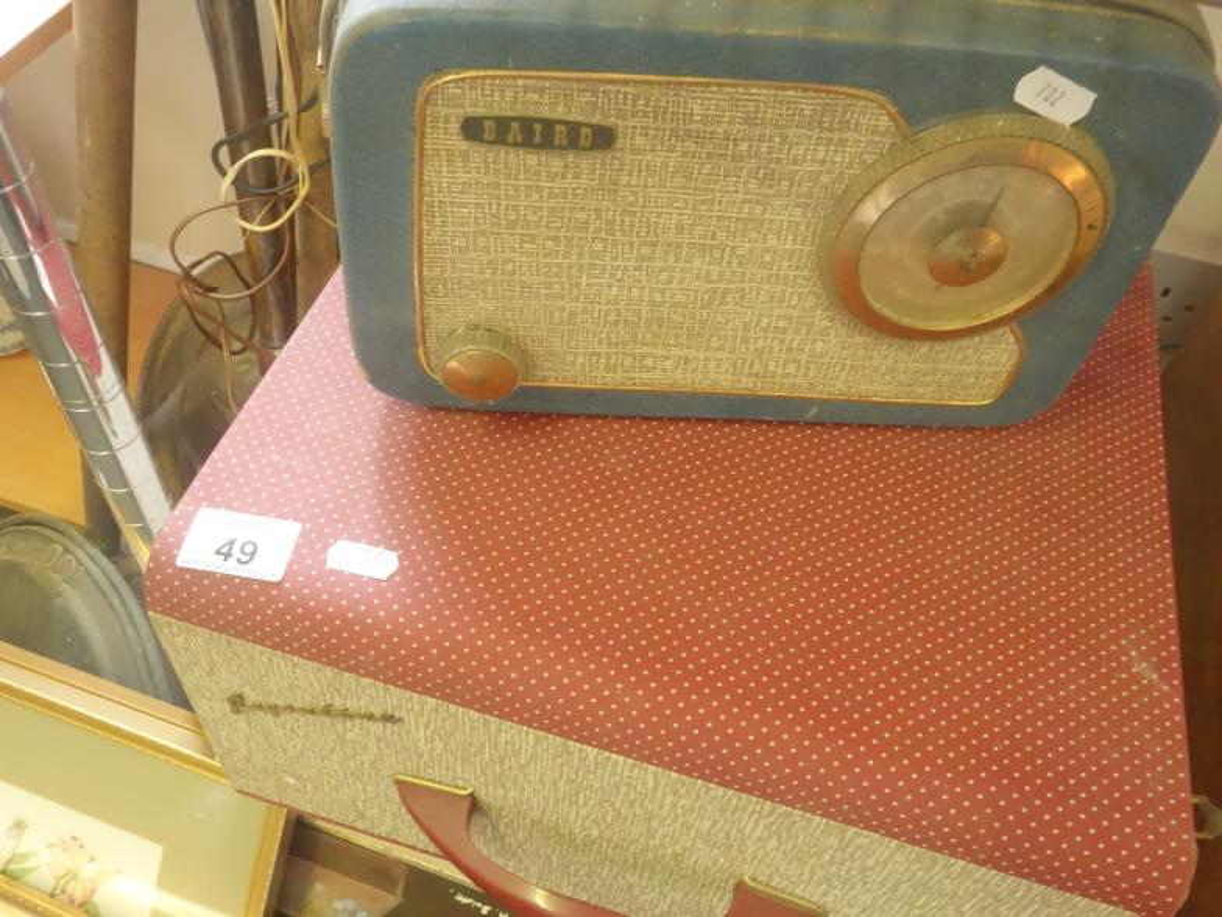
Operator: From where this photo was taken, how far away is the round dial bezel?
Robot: 500mm.
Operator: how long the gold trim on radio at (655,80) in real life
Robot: 198mm.
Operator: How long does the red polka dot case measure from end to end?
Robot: 359mm.
